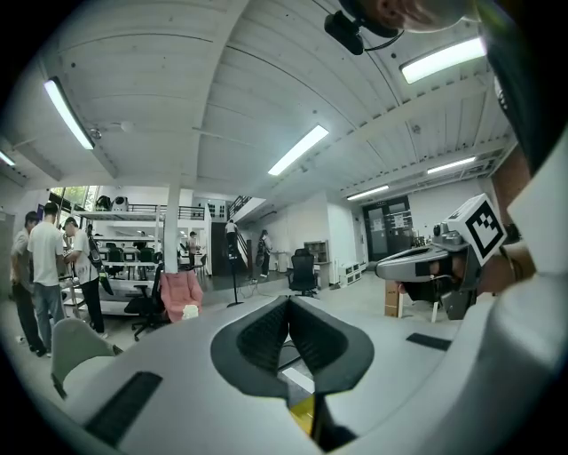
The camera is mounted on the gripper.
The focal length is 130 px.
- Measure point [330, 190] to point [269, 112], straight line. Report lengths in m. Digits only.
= 3.03
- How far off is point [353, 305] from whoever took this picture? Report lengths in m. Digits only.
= 2.26
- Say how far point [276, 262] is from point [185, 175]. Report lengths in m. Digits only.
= 3.93
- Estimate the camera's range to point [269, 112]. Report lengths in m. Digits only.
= 1.39
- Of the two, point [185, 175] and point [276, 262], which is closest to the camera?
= point [185, 175]
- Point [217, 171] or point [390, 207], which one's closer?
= point [217, 171]
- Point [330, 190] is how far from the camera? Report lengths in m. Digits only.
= 3.97
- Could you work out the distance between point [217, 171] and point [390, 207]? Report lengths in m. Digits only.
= 5.74
